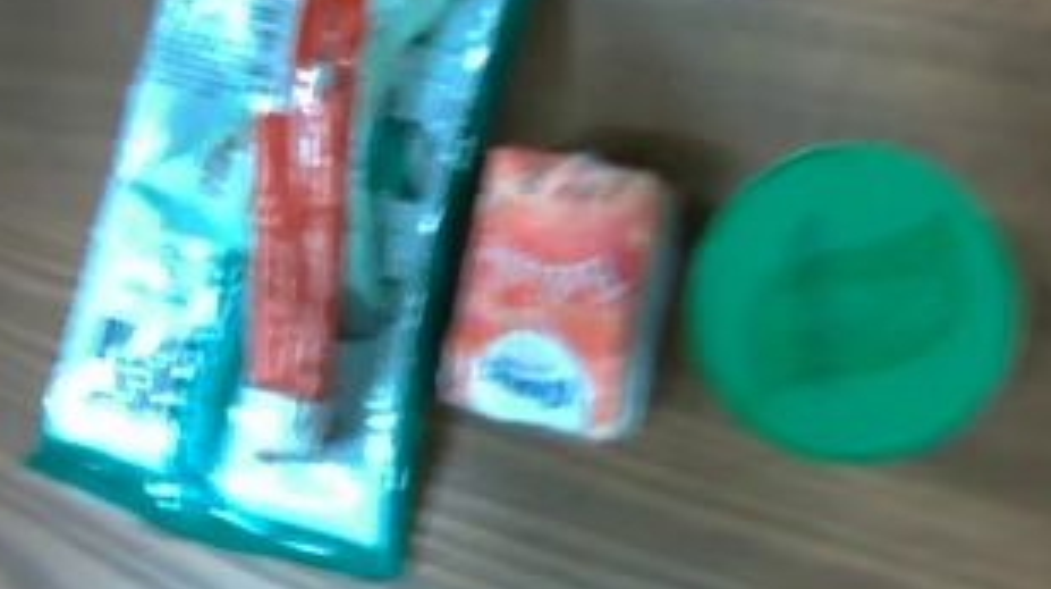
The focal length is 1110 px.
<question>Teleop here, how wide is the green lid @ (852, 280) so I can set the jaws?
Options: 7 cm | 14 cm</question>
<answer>7 cm</answer>
